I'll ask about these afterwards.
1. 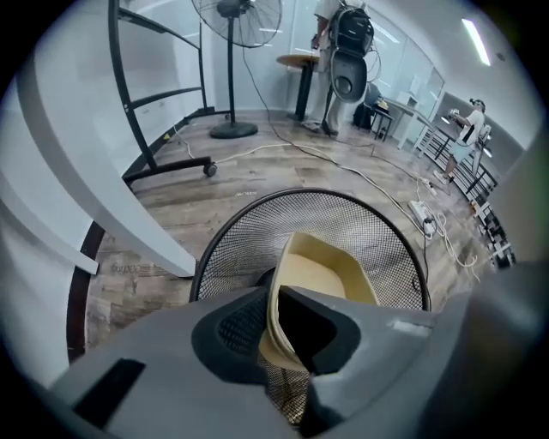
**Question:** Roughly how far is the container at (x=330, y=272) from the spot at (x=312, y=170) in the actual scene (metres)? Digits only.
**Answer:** 0.610

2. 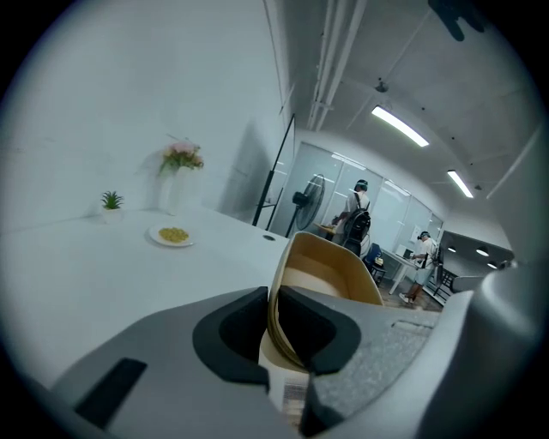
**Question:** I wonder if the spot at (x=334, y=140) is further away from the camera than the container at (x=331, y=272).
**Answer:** yes

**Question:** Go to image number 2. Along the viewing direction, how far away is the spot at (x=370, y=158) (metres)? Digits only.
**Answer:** 2.575

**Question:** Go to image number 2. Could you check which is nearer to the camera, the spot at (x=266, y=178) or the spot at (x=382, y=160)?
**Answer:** spot at (x=266, y=178)

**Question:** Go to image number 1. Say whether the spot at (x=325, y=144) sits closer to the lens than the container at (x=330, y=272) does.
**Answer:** no

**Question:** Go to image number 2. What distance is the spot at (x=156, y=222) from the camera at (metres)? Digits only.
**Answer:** 0.352

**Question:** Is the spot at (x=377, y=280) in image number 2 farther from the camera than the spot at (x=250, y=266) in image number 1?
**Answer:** yes

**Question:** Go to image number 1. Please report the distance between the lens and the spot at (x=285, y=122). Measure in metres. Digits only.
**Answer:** 1.259

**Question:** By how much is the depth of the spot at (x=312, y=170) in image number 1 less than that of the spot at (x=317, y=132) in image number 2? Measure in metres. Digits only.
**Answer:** 1.964

